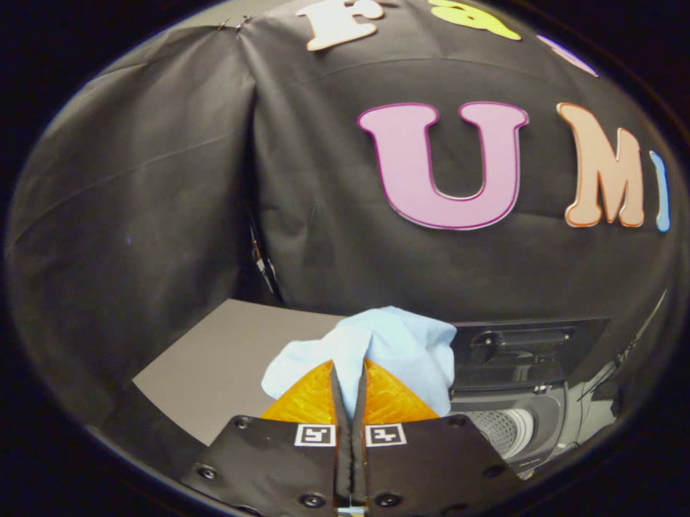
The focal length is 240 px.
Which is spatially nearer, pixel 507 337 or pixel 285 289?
pixel 507 337

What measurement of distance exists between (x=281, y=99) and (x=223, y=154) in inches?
6.99

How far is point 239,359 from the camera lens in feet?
0.91

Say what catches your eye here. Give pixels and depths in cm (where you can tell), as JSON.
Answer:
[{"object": "grey tabletop", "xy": [221, 365], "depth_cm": 26.4}, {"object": "washing machine", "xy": [522, 409]}, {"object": "light blue cloth", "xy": [385, 345]}]

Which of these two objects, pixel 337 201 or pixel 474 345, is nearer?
pixel 474 345

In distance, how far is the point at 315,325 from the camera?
338 mm

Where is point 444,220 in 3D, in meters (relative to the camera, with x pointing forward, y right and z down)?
(0.391, 0.177, -0.079)

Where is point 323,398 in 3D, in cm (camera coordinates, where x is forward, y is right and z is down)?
(8.6, -1.0, 7.0)

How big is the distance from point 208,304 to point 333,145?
0.44 meters

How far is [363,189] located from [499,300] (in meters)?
0.39

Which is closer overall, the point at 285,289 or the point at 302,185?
the point at 302,185

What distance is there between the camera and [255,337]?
1.054ft

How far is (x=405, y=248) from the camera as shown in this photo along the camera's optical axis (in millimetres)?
453

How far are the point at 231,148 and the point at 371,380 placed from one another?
50.2 centimetres

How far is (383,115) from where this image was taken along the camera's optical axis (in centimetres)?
32.9

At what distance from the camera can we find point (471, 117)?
0.880 feet

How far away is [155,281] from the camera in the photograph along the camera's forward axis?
0.33m

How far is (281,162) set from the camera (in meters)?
0.44
